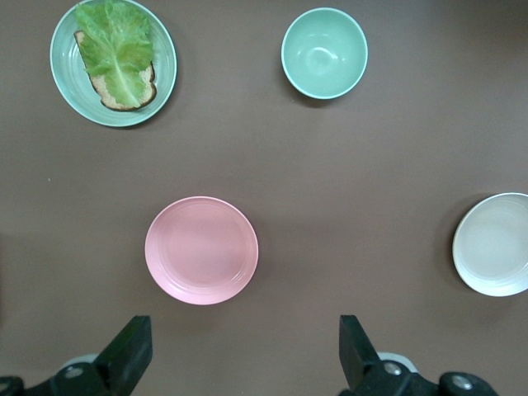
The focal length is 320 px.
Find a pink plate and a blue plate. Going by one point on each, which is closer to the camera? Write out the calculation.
Pink plate: pixel (200, 245), depth: about 58.5 cm
Blue plate: pixel (72, 80), depth: about 52.5 cm
Comparison: 52.5 < 58.5
Closer to the camera: blue plate
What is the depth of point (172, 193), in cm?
57.0
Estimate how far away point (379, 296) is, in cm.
61.0
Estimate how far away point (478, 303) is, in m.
0.619
